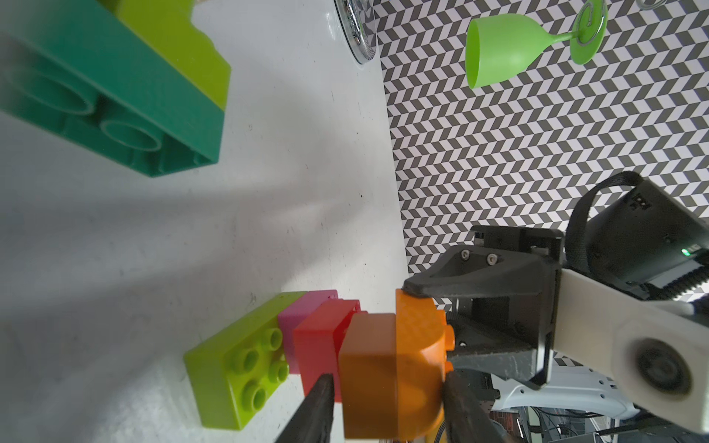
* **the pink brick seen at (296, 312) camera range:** 12.5 centimeters
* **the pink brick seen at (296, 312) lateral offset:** Left 4.0 centimeters
